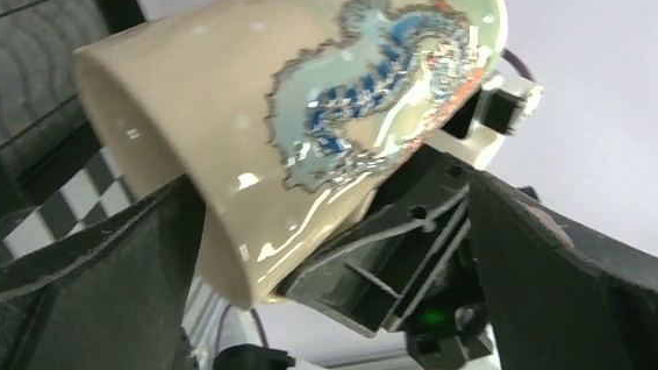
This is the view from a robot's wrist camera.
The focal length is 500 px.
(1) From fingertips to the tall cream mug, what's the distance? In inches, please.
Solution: 1.4
